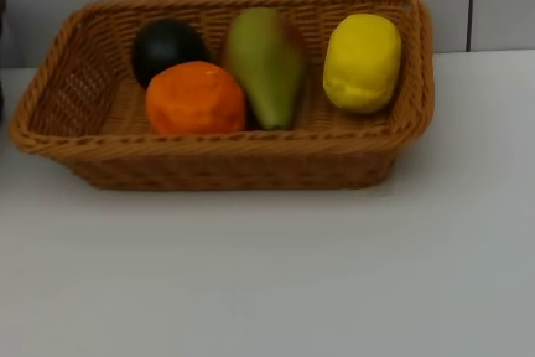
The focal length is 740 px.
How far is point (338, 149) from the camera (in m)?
0.489
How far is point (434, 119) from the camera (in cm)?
60.5
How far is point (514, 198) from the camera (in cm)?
53.7
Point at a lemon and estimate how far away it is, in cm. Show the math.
Location: (365, 46)
Edges: (355, 110), (371, 15)
Apparent size = √((371 − 355)² + (110 − 15)²) = 96 px
Physical size ≈ 7.5 cm
Depth = focal length × physical size ÷ apparent size = 740 × 7.5 ÷ 96 = 57.8 cm
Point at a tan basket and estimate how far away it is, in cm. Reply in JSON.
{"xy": [79, 117], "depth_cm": 59.2}
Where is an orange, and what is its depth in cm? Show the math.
Location: (195, 98)
Edges: (146, 98), (242, 96)
Apparent size = √((242 − 146)² + (98 − 96)²) = 96 px
Physical size ≈ 7.1 cm
Depth = focal length × physical size ÷ apparent size = 740 × 7.1 ÷ 96 = 54.7 cm
